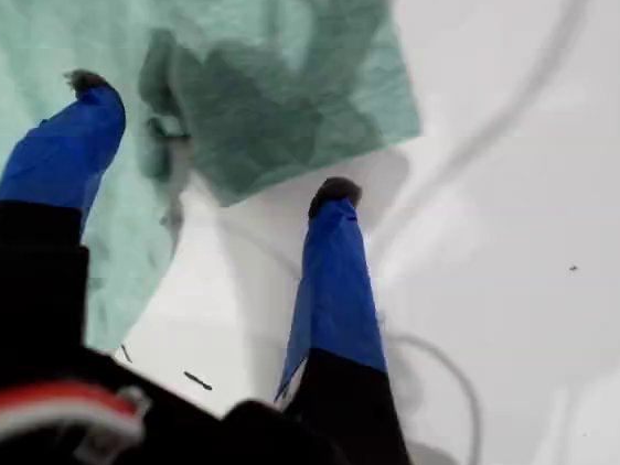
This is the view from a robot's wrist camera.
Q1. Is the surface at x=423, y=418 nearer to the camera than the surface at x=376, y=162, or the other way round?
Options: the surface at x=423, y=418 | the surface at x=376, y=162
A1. the surface at x=376, y=162

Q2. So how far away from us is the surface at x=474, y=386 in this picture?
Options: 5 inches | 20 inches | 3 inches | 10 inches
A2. 10 inches

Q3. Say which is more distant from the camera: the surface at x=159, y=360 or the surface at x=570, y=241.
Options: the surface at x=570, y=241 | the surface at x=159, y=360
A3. the surface at x=159, y=360

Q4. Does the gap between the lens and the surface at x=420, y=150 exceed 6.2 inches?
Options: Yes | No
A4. Yes

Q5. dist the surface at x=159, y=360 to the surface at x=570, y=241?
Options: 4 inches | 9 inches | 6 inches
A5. 9 inches

